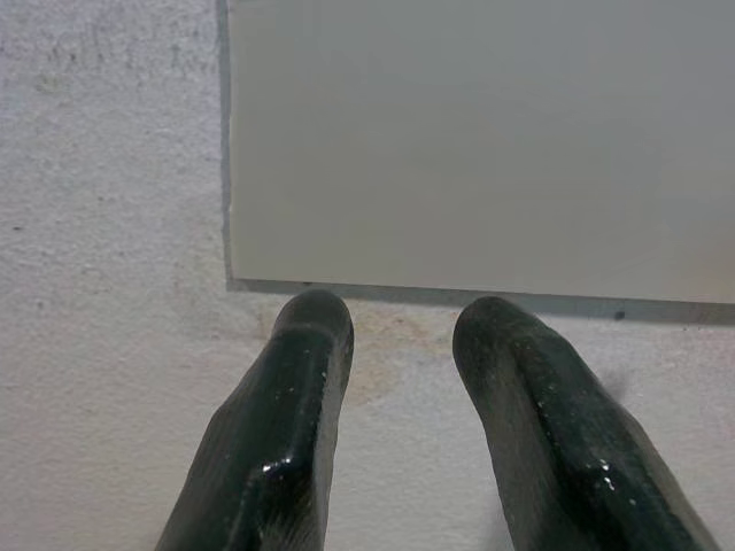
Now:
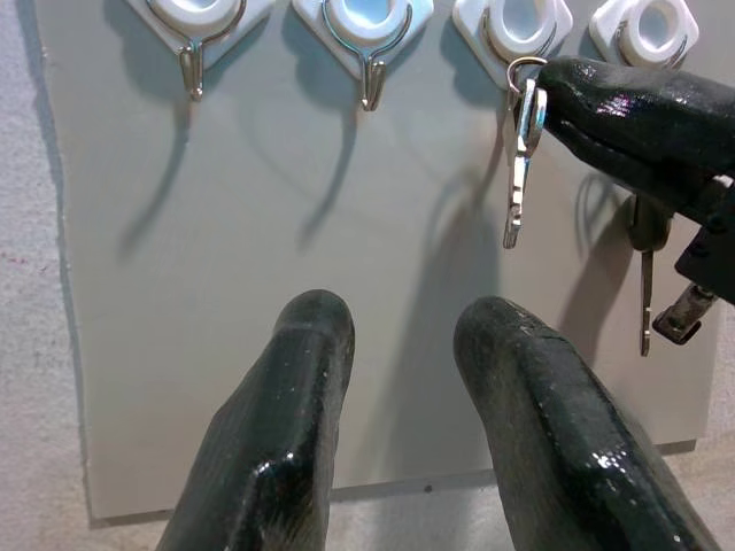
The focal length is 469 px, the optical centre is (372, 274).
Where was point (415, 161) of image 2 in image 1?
out of view
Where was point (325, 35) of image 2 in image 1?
out of view
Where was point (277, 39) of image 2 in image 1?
out of view
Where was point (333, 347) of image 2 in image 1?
on the gripper
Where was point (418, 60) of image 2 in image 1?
out of view
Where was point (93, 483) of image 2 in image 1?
[233, 237]
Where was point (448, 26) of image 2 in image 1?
out of view
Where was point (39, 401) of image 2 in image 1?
[175, 116]
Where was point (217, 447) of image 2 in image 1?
on the gripper
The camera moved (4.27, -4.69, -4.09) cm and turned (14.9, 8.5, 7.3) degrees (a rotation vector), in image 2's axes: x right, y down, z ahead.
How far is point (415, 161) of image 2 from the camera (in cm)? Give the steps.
Match in image 1: out of view, so can't triangulate
Depth ~ 18.6 cm
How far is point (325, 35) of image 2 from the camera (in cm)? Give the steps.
Match in image 1: out of view, so can't triangulate
Depth ~ 17.0 cm
